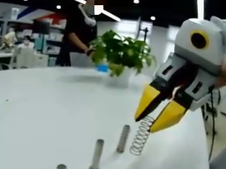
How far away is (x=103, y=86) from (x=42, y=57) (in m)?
2.506

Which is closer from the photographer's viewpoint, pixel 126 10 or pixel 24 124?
pixel 24 124

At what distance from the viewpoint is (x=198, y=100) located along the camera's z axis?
0.178 meters

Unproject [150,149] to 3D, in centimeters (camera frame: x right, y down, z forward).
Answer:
(8.6, 14.2, 32.0)

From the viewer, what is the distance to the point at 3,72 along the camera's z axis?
830 millimetres

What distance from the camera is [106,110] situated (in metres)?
0.513

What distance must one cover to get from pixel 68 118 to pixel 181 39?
1.065 feet

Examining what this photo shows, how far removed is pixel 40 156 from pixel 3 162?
0.218ft

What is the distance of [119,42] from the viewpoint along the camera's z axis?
0.910 meters

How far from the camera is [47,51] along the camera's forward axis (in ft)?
13.681

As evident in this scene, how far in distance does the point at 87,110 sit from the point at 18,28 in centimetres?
492.1

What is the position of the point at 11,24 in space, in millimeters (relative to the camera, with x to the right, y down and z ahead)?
(-2973, -1993, 3852)

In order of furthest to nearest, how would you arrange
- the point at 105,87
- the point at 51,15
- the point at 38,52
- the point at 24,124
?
the point at 51,15, the point at 38,52, the point at 105,87, the point at 24,124

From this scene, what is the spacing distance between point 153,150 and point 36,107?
0.346 metres

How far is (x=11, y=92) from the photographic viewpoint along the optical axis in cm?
50.1

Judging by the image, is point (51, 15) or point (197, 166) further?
point (51, 15)

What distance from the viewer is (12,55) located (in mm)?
2393

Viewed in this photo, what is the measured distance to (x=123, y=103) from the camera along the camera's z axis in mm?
624

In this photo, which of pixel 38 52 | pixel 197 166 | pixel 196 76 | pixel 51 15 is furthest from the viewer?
pixel 51 15

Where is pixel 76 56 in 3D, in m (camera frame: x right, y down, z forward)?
(-0.355, -0.287, 1.543)

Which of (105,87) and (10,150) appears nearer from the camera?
(10,150)

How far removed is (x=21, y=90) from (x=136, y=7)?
5048mm

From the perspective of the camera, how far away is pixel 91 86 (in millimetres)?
815
